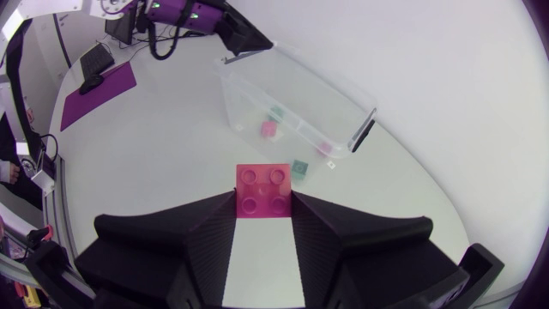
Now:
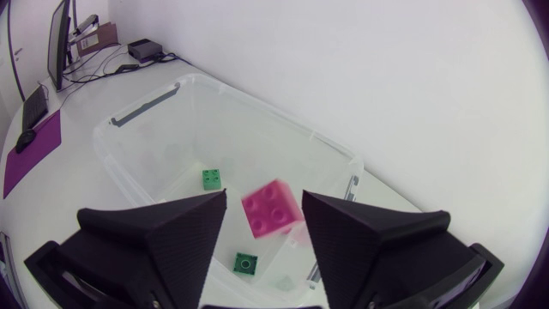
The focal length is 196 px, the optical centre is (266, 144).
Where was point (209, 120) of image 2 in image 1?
[283, 72]
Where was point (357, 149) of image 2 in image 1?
[383, 114]
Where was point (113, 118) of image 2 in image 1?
[225, 57]
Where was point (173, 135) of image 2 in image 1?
[256, 78]
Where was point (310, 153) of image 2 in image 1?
[349, 95]
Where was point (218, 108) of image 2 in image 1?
[291, 64]
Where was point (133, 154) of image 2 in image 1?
[230, 85]
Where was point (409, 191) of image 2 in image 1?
[421, 155]
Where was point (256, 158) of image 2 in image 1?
[313, 98]
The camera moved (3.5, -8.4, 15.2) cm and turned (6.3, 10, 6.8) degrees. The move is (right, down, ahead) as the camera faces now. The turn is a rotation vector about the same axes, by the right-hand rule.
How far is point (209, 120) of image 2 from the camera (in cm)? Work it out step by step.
Same point in image 1: (283, 72)
Lens distortion: small
Corrected for the turn = (283, 72) rotated by (-6.3, -10, -6.8) degrees = (242, 96)
Shift in x = 242 - 209 = 33 px
Pixels from centre = 242 - 266 = -24 px
Depth = (focal length * move right - pixels from centre * move ahead) / shift = (196 * 3.5 - (-24) * 15.2) / 33 = (686 - (-364.8)) / 33 = 1050.8 / 33 = 31.8 cm
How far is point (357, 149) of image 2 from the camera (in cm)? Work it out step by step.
Same point in image 1: (383, 114)
Lens distortion: too large to triangulate
Depth ~ 45.1 cm
